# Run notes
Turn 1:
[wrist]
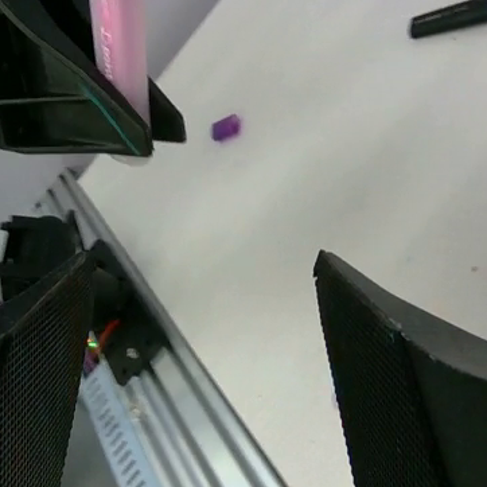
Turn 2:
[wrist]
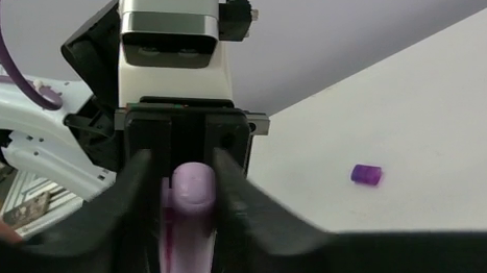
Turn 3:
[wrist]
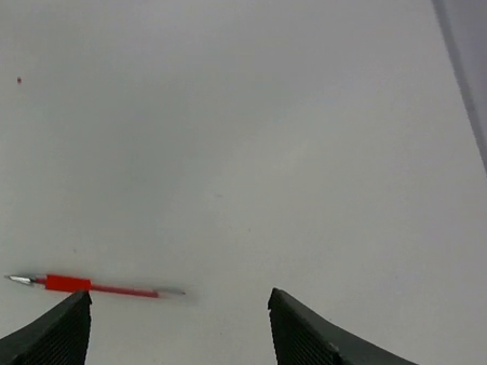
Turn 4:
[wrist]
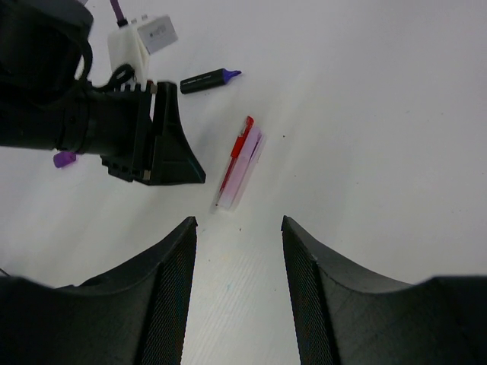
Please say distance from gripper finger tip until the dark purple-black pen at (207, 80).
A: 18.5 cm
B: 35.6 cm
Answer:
B
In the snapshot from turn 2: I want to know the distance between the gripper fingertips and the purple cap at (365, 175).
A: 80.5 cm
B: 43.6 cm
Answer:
B
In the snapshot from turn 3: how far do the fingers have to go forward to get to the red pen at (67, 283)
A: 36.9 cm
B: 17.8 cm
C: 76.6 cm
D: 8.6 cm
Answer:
D
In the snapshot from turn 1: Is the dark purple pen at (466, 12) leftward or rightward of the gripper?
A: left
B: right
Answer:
B
